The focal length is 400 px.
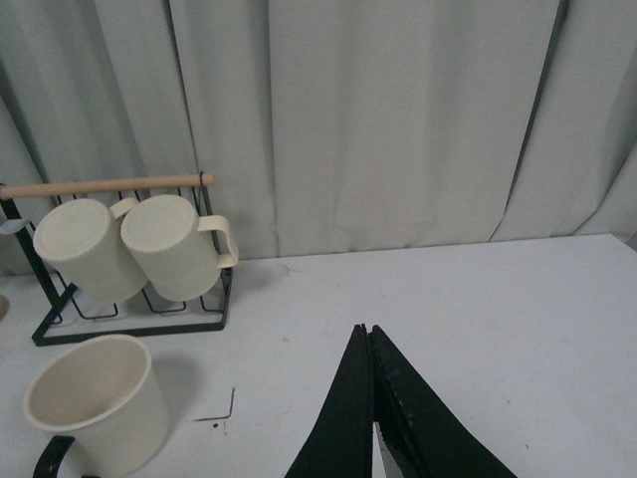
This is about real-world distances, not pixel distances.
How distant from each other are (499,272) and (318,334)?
28.9cm

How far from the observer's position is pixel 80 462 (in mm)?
303

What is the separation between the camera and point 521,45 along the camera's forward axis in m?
0.44

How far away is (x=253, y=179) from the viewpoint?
20.41 inches

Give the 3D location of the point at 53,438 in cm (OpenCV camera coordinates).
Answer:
(-18.9, 13.8, 27.9)

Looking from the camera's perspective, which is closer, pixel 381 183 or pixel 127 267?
pixel 127 267

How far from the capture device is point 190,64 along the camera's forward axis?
1.366 feet

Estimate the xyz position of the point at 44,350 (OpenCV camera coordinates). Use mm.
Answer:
(-326, 126, 466)

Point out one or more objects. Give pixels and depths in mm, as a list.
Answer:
- cup [95, 399]: 372 mm

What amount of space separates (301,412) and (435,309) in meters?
0.22

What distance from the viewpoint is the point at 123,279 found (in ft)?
1.39

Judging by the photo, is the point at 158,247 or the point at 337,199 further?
the point at 337,199

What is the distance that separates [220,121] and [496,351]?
41.3cm

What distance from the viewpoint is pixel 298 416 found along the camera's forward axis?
381 millimetres

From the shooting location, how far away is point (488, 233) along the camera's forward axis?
24.19 inches

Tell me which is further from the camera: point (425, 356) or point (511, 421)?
point (425, 356)

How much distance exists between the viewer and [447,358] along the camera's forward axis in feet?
1.45

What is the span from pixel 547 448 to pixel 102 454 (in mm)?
374
